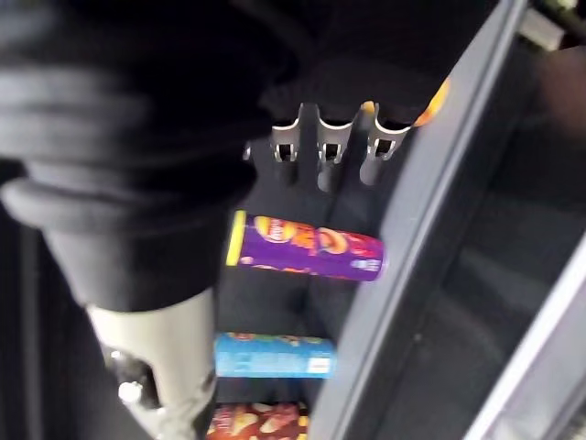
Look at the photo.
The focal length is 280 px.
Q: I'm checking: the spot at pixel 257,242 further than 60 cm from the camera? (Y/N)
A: N
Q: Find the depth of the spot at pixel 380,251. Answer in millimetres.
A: 380 mm
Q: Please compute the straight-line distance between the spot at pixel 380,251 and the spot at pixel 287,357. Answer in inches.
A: 8.7 in
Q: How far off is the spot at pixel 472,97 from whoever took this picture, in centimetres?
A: 28.8 cm
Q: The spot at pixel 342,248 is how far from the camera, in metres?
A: 0.367 m
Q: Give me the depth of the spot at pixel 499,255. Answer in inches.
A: 11.5 in
